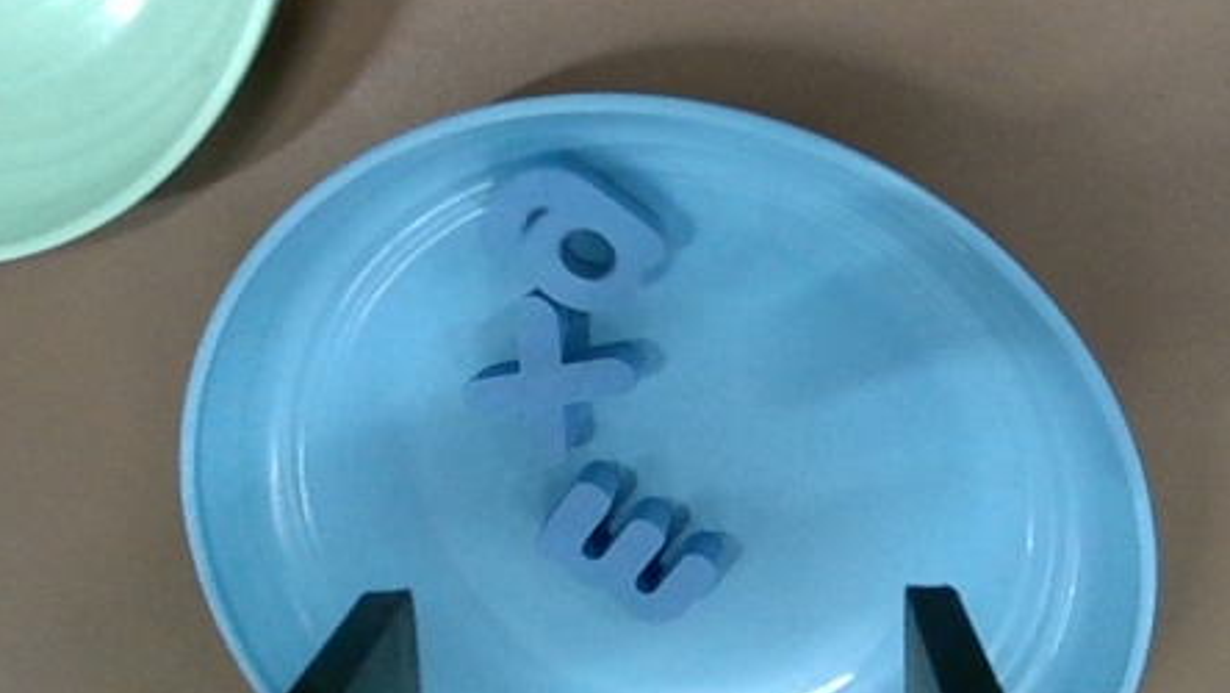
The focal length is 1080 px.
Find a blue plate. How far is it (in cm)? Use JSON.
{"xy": [865, 406], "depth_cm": 21.7}
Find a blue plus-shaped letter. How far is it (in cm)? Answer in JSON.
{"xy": [549, 392], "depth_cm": 22.3}
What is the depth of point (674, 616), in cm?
23.1
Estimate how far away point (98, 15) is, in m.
0.212
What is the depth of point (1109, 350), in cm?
21.3
